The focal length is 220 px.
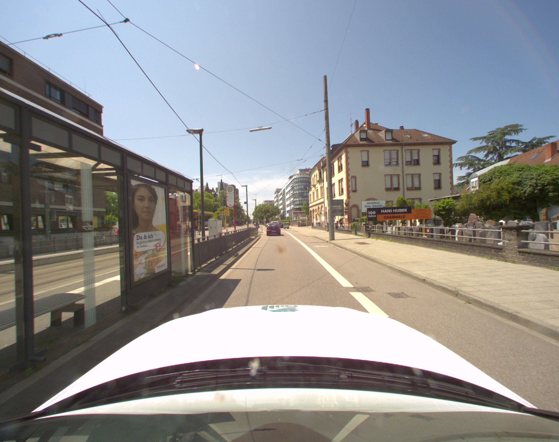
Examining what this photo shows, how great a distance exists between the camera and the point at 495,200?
16.4 m

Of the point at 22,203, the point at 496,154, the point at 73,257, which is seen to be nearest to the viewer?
the point at 22,203

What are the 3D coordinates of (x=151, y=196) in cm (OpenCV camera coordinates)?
(-252, -48, 439)

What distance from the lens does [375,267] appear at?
24.1 feet

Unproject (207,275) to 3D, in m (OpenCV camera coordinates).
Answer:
(-1.96, 1.46, 6.10)

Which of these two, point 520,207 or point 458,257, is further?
point 520,207

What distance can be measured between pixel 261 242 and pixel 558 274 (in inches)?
581

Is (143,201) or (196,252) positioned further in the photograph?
(196,252)

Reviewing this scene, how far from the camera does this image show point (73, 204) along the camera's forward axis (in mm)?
24540

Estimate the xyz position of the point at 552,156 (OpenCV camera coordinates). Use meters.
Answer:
(36.00, -8.35, 29.98)

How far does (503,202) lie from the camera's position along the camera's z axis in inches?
640

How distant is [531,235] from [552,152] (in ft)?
122

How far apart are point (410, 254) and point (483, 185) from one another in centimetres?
1404

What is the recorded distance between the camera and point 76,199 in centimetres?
2484

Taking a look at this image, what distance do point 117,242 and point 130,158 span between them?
60.0 ft

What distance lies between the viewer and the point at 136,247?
382 centimetres

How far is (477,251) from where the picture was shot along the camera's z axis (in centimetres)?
756

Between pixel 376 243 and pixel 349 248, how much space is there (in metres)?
2.26

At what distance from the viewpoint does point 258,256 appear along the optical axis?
10.1 m

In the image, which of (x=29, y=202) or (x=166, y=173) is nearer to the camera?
(x=29, y=202)

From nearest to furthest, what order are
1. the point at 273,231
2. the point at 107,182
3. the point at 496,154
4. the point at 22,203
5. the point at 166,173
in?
the point at 22,203 < the point at 166,173 < the point at 107,182 < the point at 273,231 < the point at 496,154

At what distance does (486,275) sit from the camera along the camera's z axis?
5.34 meters

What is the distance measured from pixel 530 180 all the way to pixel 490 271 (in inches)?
615
